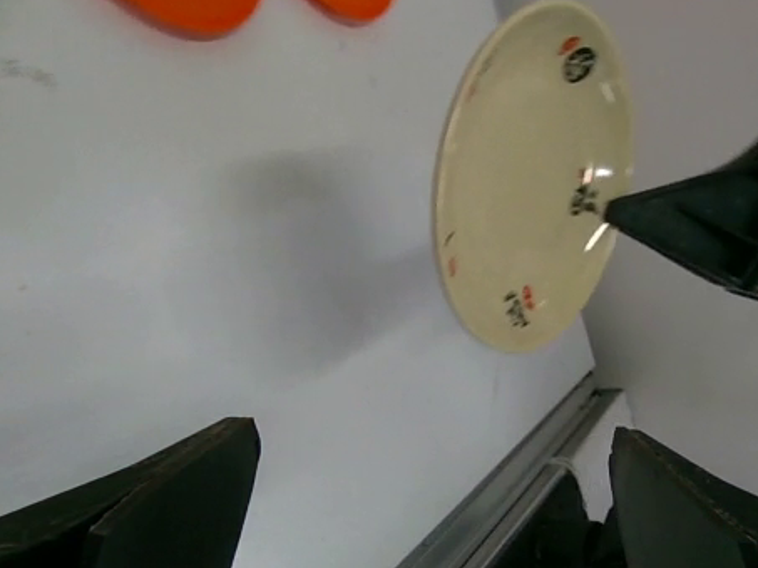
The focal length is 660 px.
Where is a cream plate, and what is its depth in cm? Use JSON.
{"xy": [534, 156], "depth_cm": 31.2}
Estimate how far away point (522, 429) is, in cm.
69.2
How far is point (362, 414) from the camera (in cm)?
50.7
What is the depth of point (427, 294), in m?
0.589
